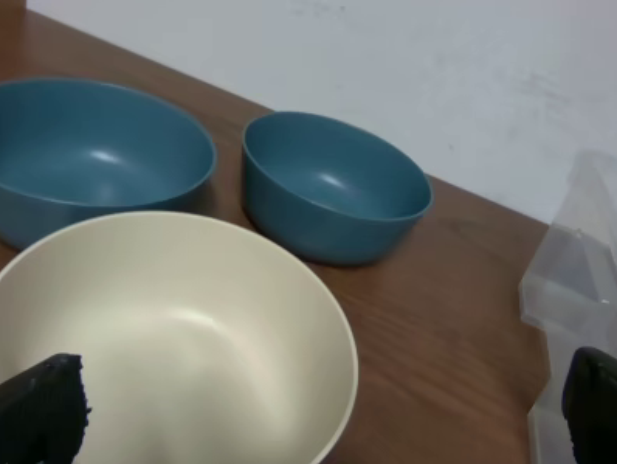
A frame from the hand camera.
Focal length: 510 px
Q1. Is the dark blue bowl at column 75, row 151 to your left, gripper-wise? Answer yes or no.
A1. Yes.

Q2. How far must the jaws travel forward to reach the level of the dark blue bowl at column 75, row 151? Reply in plain English.
A2. Only counting the approach direction, the dark blue bowl at column 75, row 151 is forward of the fingertip plane by 30.8 centimetres.

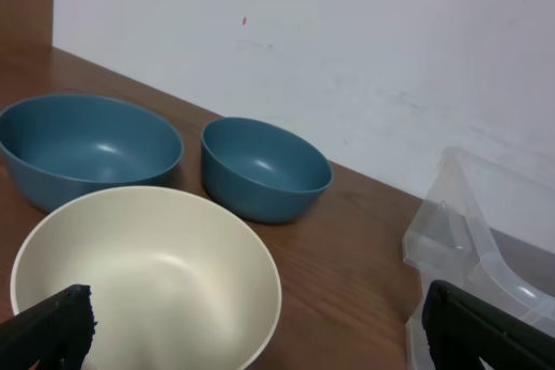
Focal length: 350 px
Q3. Is the dark blue bowl at column 83, row 143 to your left, gripper-wise? Answer yes or no.
A3. Yes.

Q4. How far must the jaws travel forward to reach the level of the dark blue bowl at column 83, row 143? Reply in plain English.
A4. Only counting the approach direction, the dark blue bowl at column 83, row 143 is forward of the fingertip plane by 30.6 centimetres.

